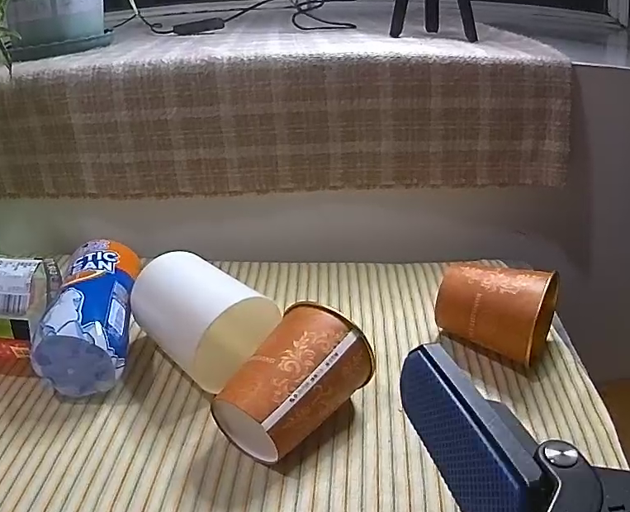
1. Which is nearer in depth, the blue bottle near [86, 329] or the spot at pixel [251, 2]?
Going with the blue bottle near [86, 329].
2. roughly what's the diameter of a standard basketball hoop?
A standard basketball hoop is about 45 cm (18 inches) across.
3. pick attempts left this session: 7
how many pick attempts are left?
There are 7 pick attempts left this session.
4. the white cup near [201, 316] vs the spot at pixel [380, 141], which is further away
The spot at pixel [380, 141], it's more distant.
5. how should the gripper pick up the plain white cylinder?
Close gently across its sides, since it could roll or get crushed.
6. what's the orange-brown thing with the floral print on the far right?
a cup on its side
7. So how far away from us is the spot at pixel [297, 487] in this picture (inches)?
Depth: 10.9 in.
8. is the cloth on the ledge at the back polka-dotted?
No, the cloth on the ledge is plaid, not polka-dotted.
